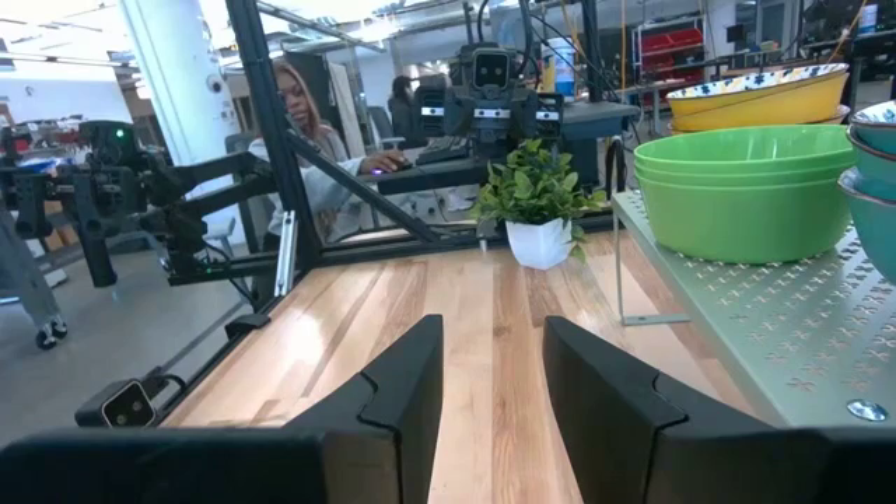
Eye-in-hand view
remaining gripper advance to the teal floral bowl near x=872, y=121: 69 millimeters
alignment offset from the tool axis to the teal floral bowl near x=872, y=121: Right: 137 millimeters, up: 45 millimeters
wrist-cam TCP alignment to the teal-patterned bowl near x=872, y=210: Right: 137 millimeters, up: 15 millimeters
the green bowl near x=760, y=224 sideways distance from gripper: Right: 146 millimeters
